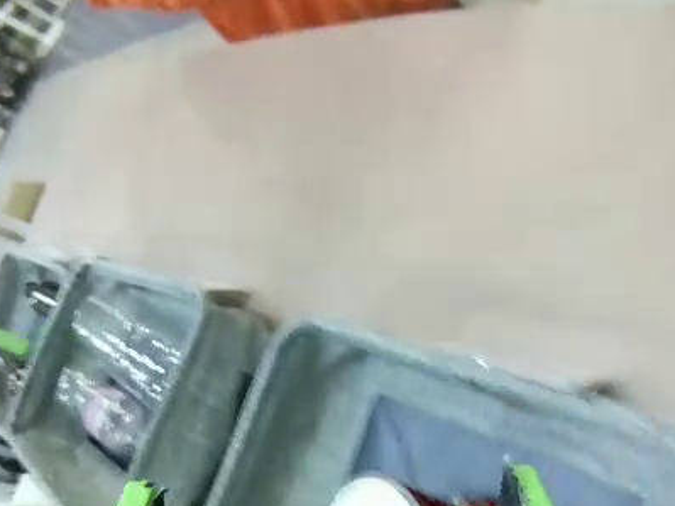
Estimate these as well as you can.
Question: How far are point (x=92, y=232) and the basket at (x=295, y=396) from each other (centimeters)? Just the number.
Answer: 54.6

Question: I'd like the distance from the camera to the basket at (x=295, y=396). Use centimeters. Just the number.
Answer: 42.3

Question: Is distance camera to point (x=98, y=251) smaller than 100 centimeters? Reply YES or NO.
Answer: YES

